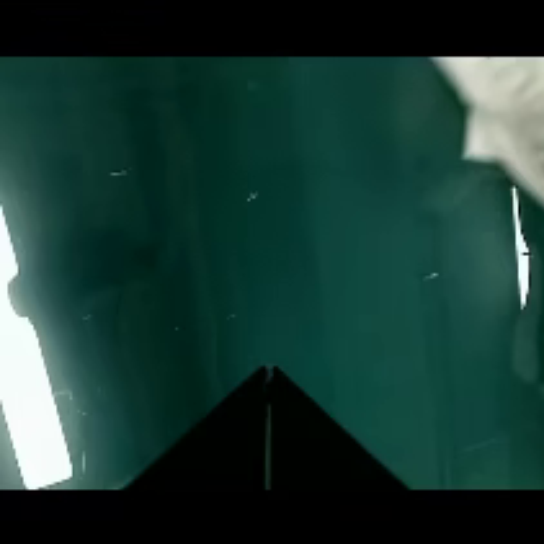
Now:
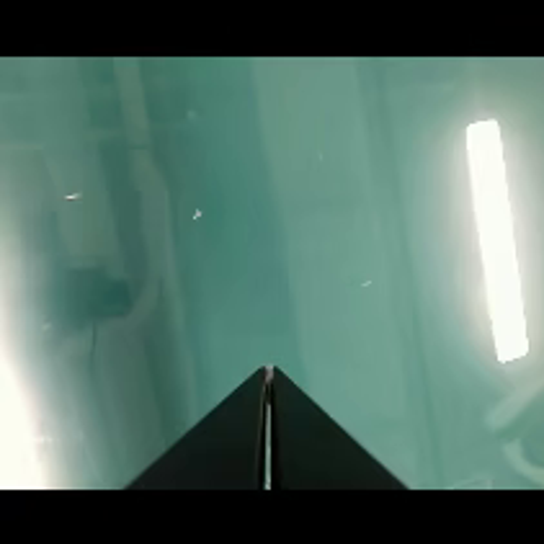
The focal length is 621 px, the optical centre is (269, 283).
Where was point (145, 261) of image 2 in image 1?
[194, 250]
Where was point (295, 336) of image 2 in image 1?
[350, 333]
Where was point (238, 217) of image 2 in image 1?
[296, 204]
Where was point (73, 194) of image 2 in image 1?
[119, 175]
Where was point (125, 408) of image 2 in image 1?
[168, 406]
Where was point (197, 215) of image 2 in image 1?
[251, 200]
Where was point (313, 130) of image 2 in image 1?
[382, 108]
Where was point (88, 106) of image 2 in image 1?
[138, 78]
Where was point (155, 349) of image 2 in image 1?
[202, 344]
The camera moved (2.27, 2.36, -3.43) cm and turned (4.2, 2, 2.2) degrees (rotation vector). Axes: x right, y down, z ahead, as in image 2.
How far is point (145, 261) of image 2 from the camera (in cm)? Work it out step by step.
Match in image 1: (194, 250)
Lens distortion: small
Corrected for the turn = (194, 250) rotated by (-4.2, -2, -2.2) degrees = (172, 299)
Parallax in y = 299 - 261 = 38 px
Pixels from centre = 299 - 283 = 16 px
Depth = (focal length * move down - pixels from centre * move ahead) / parallax = (621 * 2.36 - 16 * (-3.43)) / 38 = (1465.56 - (-54.88)) / 38 = 1520.44 / 38 = 40.0 cm
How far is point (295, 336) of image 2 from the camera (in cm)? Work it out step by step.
Match in image 1: (350, 333)
Lens distortion: small
Corrected for the turn = (350, 333) rotated by (-4.2, -2, -2.2) degrees = (331, 376)
Parallax in y = 376 - 336 = 40 px
Pixels from centre = 376 - 283 = 93 px
Depth = (focal length * move down - pixels from centre * move ahead) / parallax = (621 * 2.36 - 93 * (-3.43)) / 40 = (1465.56 - (-318.99)) / 40 = 1784.55 / 40 = 44.6 cm
